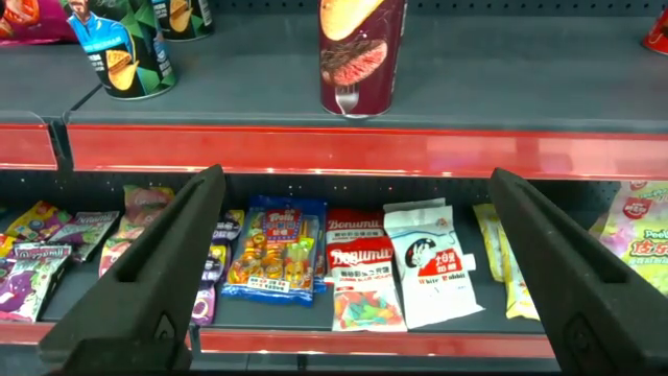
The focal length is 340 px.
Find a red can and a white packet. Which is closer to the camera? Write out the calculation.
Red can: pixel (360, 22), depth ≈ 23.3 cm
White packet: pixel (436, 287), depth ≈ 60.2 cm
Comparison: 23.3 < 60.2
Answer: red can
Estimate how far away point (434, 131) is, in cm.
27.6
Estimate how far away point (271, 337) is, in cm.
57.5
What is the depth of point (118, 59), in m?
0.292
